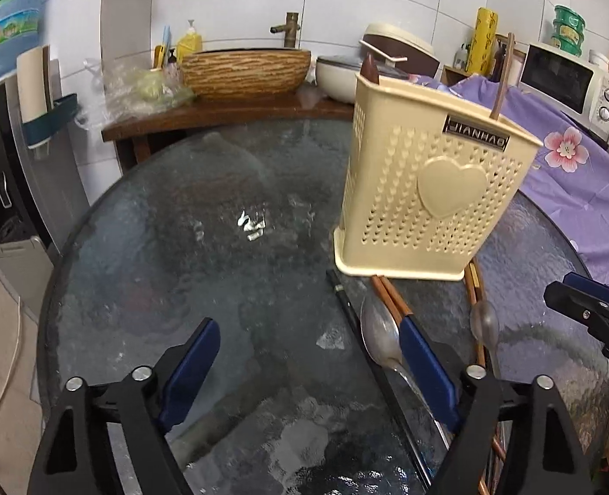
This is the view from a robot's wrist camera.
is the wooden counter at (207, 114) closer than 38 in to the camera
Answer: Yes.
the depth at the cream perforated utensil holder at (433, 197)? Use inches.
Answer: ~7 in.
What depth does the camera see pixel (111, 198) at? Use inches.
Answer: ~11 in.
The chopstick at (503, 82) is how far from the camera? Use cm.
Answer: ~16 cm.
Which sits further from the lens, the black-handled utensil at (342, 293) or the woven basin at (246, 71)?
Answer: The woven basin.
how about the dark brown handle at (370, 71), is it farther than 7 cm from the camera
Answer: Yes.
